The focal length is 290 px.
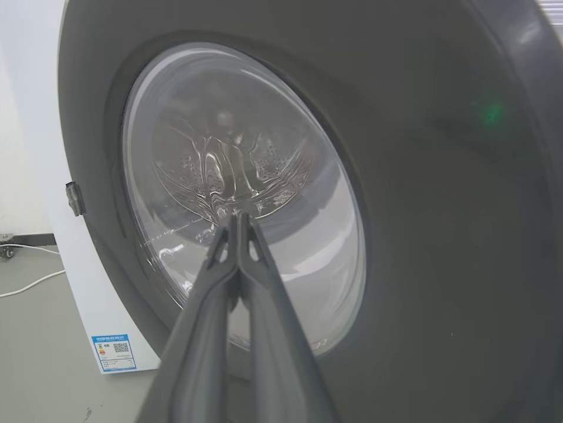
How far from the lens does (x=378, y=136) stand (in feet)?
0.457

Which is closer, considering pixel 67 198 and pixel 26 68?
pixel 26 68

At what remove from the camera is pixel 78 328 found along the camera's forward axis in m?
0.701

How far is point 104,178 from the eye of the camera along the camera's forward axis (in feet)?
1.046

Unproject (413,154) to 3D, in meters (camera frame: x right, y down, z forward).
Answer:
(0.059, -0.026, 0.134)

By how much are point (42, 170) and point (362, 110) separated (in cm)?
43.8

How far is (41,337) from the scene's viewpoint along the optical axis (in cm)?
66.8

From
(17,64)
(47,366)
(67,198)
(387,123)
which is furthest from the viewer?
(47,366)

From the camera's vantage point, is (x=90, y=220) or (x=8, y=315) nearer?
(x=90, y=220)

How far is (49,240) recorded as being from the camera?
39.18 inches

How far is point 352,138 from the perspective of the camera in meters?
0.147

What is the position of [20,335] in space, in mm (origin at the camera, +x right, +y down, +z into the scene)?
(-676, 325, 666)

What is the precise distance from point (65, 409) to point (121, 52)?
0.686 metres

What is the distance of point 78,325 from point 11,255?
0.520 metres

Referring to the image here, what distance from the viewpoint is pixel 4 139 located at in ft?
2.628

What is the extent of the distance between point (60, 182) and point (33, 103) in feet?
0.358

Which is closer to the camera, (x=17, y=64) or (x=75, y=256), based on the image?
(x=17, y=64)

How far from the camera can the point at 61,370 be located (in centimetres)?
59.9

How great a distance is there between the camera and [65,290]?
31.92 inches

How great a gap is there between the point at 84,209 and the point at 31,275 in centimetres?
76.8

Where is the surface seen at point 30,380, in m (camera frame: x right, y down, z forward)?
(-0.555, 0.377, 0.570)

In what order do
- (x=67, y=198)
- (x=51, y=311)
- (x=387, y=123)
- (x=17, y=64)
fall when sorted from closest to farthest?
(x=387, y=123), (x=17, y=64), (x=67, y=198), (x=51, y=311)

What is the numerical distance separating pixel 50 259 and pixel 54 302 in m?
0.252
